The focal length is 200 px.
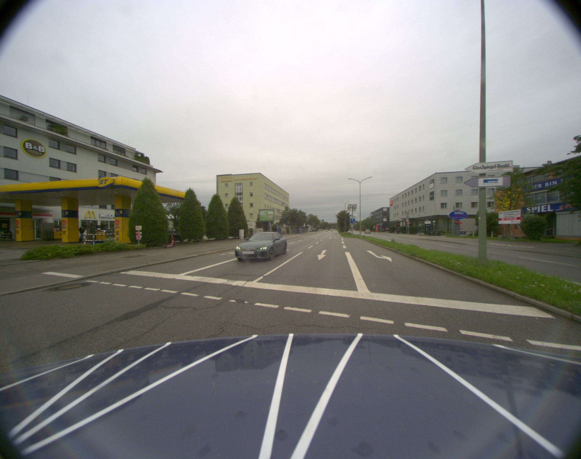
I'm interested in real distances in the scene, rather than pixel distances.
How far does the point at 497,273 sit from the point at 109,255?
17925 mm

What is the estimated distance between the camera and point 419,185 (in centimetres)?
6125

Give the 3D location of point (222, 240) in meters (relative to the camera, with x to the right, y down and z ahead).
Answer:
(-8.58, 1.04, 25.09)

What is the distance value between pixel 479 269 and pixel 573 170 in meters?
15.6

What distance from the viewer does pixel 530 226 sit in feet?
69.0

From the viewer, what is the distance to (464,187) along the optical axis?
6541 mm

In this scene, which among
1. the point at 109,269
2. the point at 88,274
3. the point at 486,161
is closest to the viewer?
the point at 486,161

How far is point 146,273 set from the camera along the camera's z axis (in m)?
8.39

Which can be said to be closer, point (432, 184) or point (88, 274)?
point (88, 274)

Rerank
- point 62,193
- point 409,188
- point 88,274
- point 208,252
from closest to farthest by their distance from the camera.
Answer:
point 88,274 < point 208,252 < point 62,193 < point 409,188

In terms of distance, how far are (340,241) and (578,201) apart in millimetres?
18966

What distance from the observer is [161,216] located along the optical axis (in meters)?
16.0

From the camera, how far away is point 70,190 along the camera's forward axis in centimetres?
1708

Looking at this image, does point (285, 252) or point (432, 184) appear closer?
point (285, 252)

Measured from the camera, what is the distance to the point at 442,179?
50.2 m

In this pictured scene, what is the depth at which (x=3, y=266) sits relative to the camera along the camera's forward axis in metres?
8.80

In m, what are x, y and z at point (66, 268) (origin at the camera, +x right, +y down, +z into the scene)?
(-9.67, 1.58, 8.77)

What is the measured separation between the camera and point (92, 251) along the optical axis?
37.5ft

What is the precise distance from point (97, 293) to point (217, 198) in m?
20.9

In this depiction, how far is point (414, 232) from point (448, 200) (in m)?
10.7

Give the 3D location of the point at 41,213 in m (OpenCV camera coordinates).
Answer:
(-34.82, -2.57, 28.39)

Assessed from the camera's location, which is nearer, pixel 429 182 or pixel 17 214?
pixel 17 214

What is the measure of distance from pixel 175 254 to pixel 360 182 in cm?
3158
